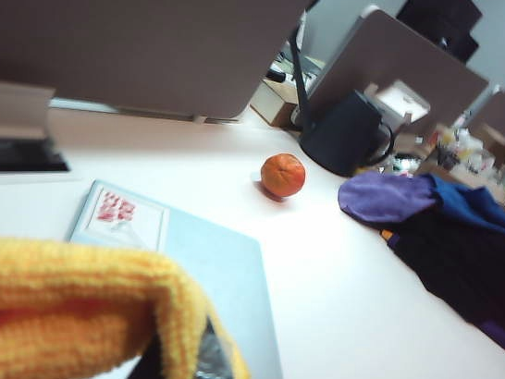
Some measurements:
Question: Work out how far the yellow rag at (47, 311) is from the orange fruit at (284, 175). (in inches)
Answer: Approximately 25.1 inches

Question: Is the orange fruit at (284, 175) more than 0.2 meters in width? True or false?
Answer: False

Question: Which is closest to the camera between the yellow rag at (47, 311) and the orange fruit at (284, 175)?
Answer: The yellow rag

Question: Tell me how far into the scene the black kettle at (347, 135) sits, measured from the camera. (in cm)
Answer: Approximately 97.8 centimeters

